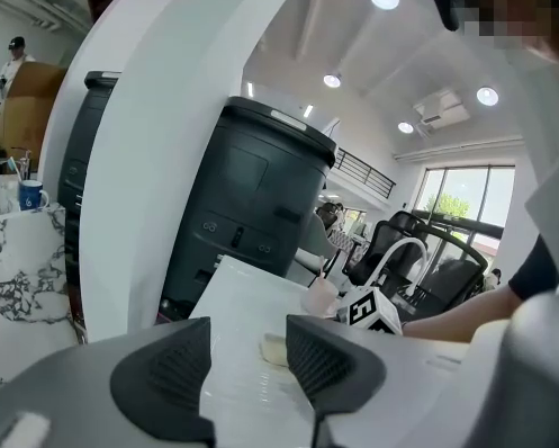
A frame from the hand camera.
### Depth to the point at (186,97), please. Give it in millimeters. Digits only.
284

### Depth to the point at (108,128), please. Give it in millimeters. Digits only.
252

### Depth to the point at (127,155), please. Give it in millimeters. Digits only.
274

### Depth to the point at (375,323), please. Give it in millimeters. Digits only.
220

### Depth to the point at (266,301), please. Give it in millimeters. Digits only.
437

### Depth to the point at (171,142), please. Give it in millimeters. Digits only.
311

